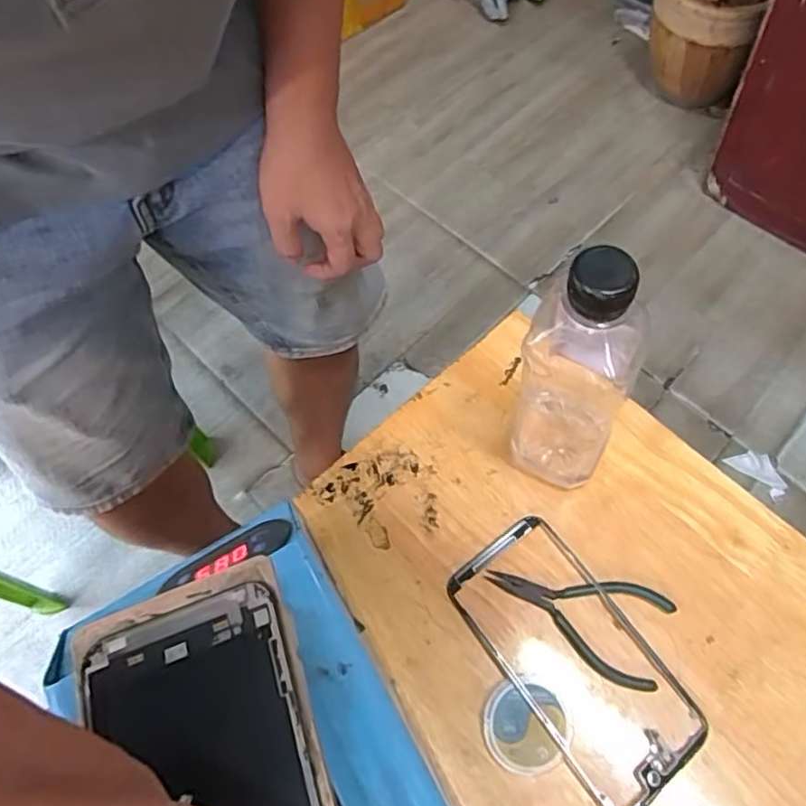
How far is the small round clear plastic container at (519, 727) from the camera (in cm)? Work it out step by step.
Opposite edges: (532, 682), (532, 774)
True span ~ 5.0 cm
Span in the image = 774 - 682 = 92 px
Focal length ~ 630 px
Distance = focal length * true span / span in the image = 630 * 5.0 / 92 = 34.2 cm
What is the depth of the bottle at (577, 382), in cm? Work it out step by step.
Opposite edges: (625, 251), (527, 474)
True span ~ 13.7 cm
Span in the image = sqrt((625 - 527)**2 + (474 - 251)**2) = 244 px
Distance = focal length * true span / span in the image = 630 * 13.7 / 244 = 35.4 cm
